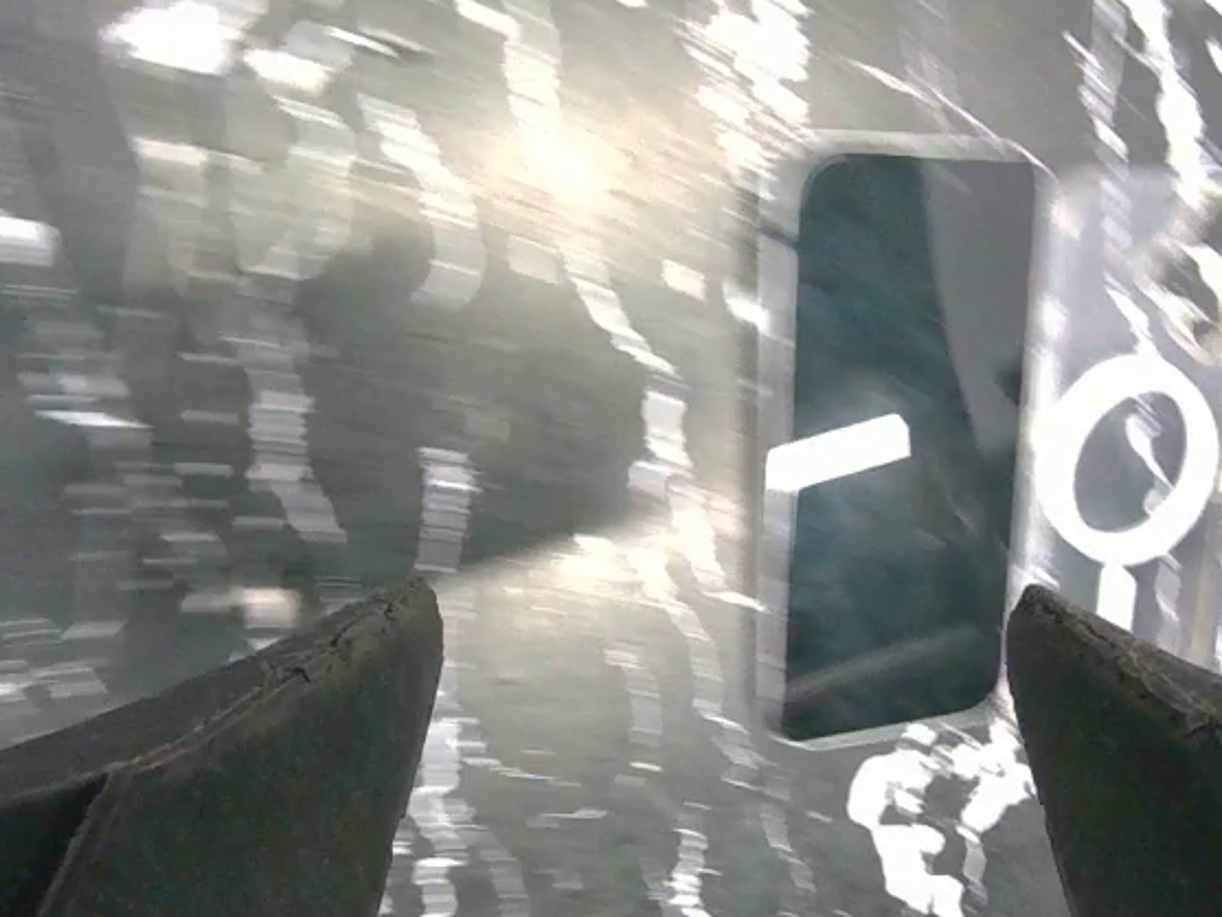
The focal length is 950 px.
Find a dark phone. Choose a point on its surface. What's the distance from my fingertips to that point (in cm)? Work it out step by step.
Where the fingertips would meet: at (720, 602), depth ≈ 14.9 cm
Dark phone: at (918, 227), depth ≈ 22.7 cm
Forward = object depth - fingertip depth = 22.7 - 14.9 = 7.8 cm
Right of the fingertips ≈ 4.6 cm
Down from the fingertips ≈ -8.1 cm
Total distance = √(forward² + right² + down²) = √(7.8² + 4.6² + (-8.1)²) = 12.1 cm
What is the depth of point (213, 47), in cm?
17.3
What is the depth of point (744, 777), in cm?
24.3
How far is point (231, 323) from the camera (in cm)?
18.3
